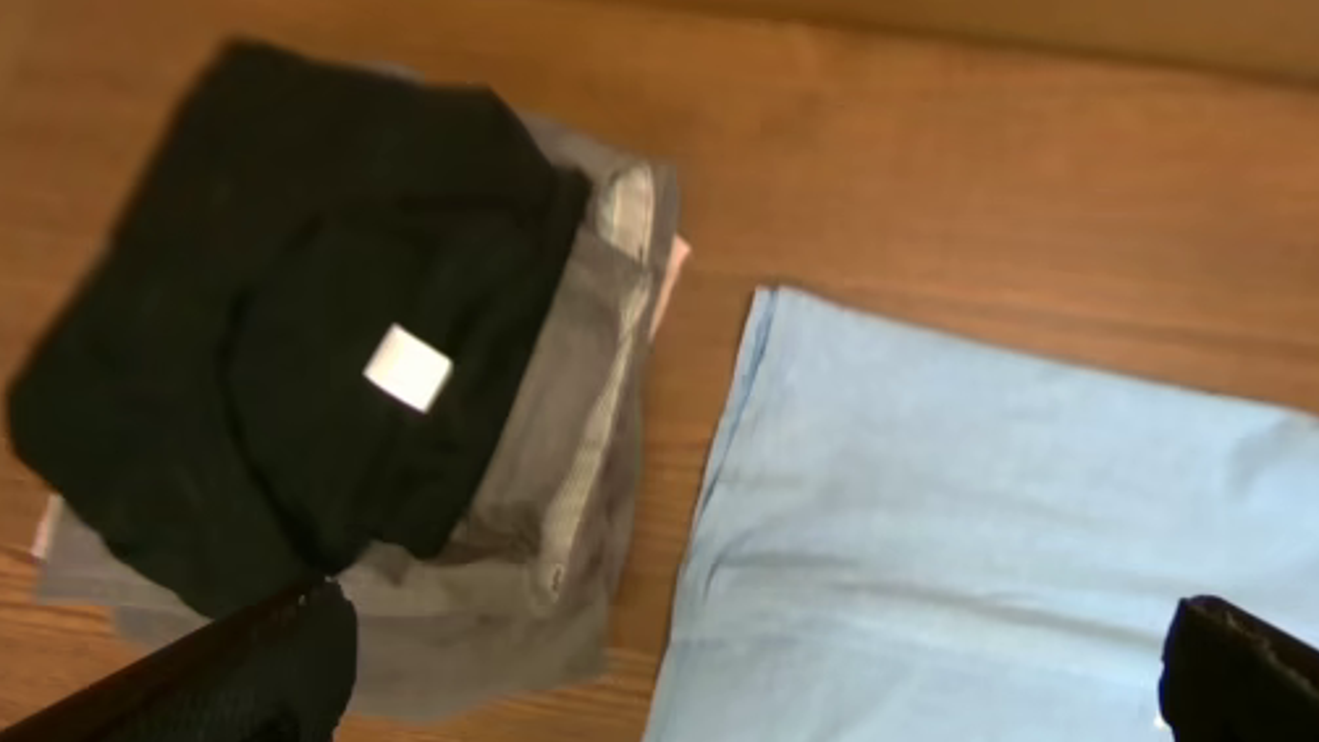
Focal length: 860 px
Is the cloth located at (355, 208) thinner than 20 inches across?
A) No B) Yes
B)
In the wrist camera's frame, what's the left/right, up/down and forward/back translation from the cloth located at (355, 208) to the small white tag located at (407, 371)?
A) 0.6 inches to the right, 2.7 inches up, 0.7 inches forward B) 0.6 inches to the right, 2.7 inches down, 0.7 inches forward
B)
